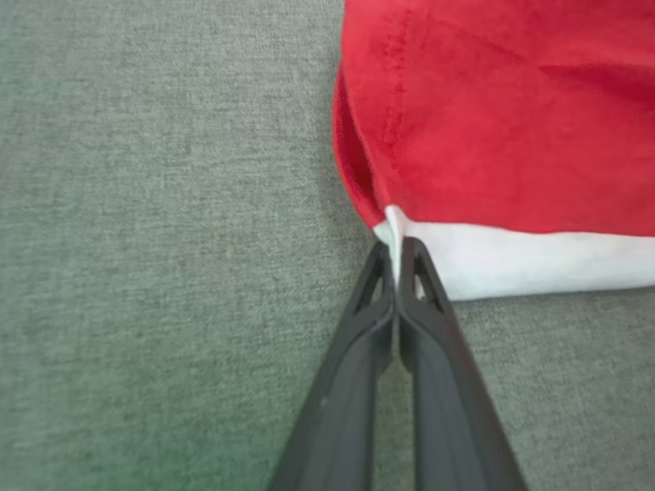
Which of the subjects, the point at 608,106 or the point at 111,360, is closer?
the point at 111,360

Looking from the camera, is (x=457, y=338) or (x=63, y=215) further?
(x=63, y=215)

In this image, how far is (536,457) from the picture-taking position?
88mm

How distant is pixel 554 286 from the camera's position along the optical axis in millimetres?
106

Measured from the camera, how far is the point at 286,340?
0.10 meters

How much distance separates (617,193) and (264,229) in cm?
10.6

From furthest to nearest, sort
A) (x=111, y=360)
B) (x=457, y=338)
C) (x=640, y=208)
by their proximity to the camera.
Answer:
(x=640, y=208) → (x=111, y=360) → (x=457, y=338)

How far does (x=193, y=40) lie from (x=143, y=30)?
17 mm

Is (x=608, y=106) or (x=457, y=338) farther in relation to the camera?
(x=608, y=106)

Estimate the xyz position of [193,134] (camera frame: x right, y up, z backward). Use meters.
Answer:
(-0.038, 0.031, -0.119)

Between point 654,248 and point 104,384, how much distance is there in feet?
0.48

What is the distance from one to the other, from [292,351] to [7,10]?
15.2cm

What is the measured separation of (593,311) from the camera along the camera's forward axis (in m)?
0.10

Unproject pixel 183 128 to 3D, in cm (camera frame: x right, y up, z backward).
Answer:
(-4.0, 3.3, -12.0)

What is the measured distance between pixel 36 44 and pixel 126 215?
0.07 metres

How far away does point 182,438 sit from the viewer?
8.7cm

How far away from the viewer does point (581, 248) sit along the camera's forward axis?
0.11m

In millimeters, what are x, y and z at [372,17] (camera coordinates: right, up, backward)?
(12, 64, -111)

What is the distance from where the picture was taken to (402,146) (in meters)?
0.11

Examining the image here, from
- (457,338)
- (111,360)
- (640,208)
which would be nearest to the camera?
(457,338)

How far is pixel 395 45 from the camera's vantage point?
110mm

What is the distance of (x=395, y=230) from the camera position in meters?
0.10

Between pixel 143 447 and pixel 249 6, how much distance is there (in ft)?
0.47
